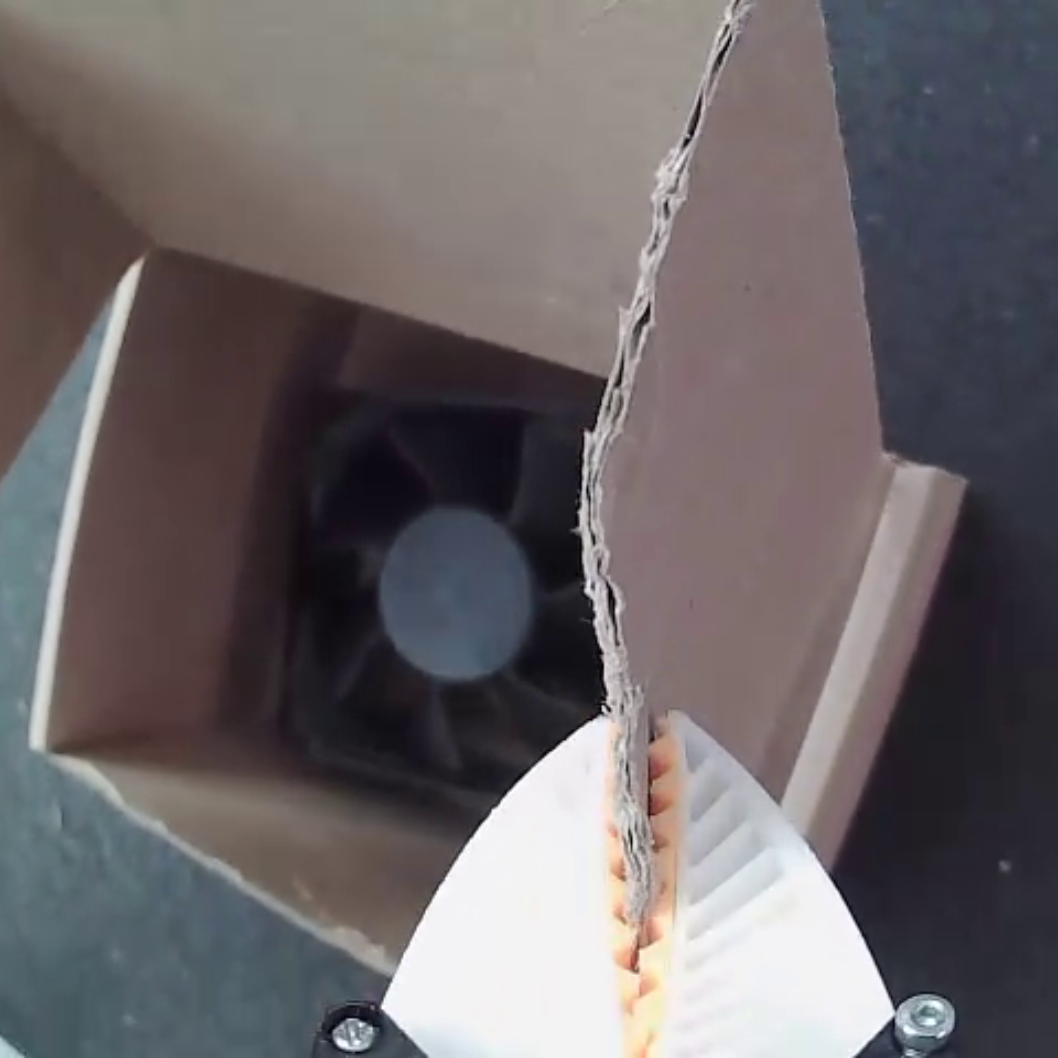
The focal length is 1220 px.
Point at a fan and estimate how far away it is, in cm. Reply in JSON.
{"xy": [444, 594], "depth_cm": 30.6}
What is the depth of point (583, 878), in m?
0.124
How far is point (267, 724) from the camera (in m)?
0.326
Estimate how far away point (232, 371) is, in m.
0.292
